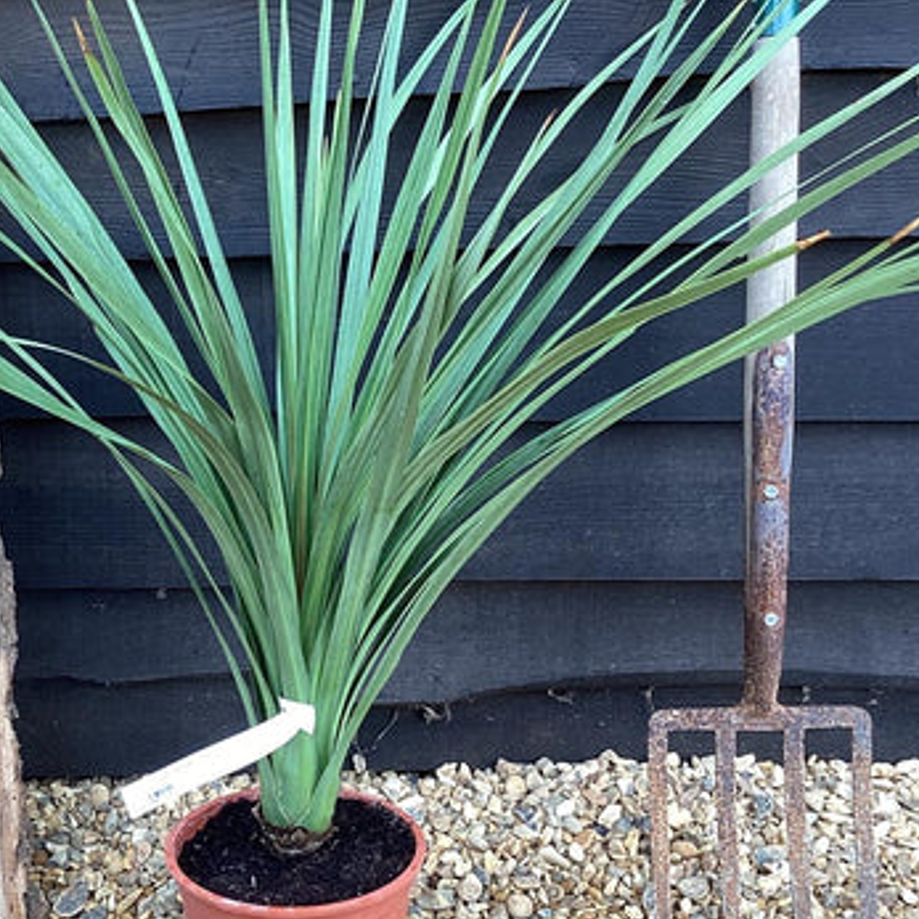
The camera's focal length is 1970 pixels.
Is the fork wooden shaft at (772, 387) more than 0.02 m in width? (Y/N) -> Y
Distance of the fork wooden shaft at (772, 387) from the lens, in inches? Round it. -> approximately 62 in
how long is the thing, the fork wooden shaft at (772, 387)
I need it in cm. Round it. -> approximately 53 cm
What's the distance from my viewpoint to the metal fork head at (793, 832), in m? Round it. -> approximately 1.63 m
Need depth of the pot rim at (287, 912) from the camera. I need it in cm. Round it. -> approximately 143 cm
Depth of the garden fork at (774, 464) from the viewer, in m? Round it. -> approximately 1.59 m
